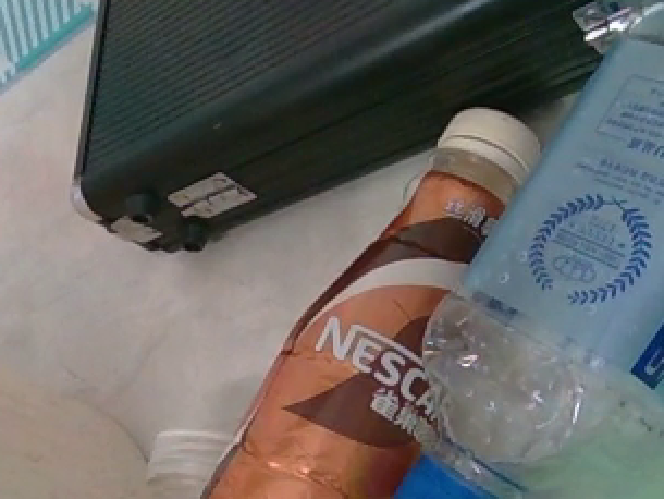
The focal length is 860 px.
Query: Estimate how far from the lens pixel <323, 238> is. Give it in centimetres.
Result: 35.9 centimetres
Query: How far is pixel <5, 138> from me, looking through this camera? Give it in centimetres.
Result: 58.6 centimetres
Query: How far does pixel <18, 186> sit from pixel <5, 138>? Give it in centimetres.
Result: 6.2 centimetres
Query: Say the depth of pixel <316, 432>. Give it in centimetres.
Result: 24.7 centimetres
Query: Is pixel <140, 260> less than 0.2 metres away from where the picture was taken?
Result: No
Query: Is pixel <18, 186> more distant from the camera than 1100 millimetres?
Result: No
